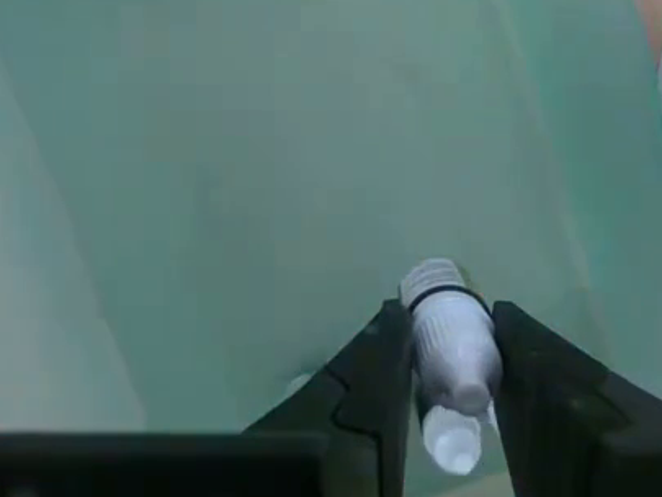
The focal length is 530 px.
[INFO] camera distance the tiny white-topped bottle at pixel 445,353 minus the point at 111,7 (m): -0.101
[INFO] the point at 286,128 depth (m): 0.188
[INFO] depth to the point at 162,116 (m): 0.190
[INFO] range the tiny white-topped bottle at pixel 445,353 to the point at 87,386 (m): 0.158
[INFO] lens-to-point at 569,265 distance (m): 0.185
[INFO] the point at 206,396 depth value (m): 0.199
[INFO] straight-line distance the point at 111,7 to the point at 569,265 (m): 0.182
